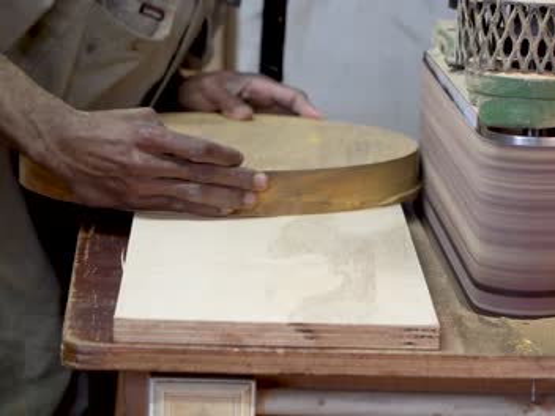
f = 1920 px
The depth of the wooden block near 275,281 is 59.6 in.
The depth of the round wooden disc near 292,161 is 67.5 in.
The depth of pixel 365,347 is 56.5 in.
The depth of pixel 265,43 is 97.0 in.
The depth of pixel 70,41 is 71.7 in.
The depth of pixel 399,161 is 69.1 in.
